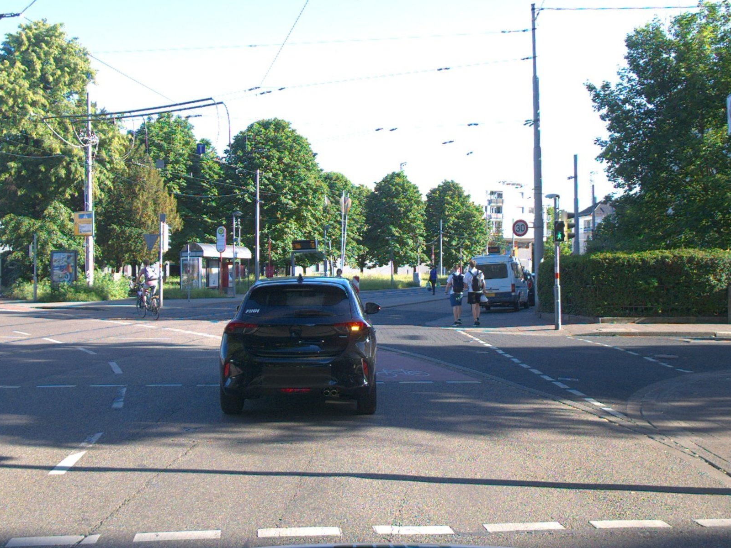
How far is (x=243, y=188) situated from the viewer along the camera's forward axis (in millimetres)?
58898

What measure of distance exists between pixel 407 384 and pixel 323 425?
9.68ft

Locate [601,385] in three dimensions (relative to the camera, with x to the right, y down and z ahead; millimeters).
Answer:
(3232, 1463, 10183)

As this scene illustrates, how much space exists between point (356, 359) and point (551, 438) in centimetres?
199

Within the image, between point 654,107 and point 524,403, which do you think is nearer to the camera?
point 524,403

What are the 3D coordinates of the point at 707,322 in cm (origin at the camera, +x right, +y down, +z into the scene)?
(972, 131, 2114)

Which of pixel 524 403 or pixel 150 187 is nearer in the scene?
pixel 524 403

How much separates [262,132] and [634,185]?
37.9 metres

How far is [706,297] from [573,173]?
22892 millimetres

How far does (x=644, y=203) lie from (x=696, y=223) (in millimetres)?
3011

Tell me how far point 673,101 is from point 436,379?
62.0ft

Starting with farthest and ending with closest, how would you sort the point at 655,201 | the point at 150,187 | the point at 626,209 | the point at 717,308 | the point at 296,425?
the point at 150,187, the point at 626,209, the point at 655,201, the point at 717,308, the point at 296,425

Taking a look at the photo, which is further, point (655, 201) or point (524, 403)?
point (655, 201)

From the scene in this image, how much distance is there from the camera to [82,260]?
4466 centimetres

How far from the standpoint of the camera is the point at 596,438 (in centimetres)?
689

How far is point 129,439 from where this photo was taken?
22.0ft

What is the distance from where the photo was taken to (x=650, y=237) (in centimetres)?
2578

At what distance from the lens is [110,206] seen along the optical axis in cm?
4636

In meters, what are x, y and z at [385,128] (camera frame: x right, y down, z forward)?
(0.66, -4.47, 23.74)

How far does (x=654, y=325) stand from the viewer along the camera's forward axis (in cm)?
2038

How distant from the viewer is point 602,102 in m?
27.4

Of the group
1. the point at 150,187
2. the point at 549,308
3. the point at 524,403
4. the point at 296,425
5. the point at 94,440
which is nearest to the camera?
the point at 94,440

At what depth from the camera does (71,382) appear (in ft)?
32.8
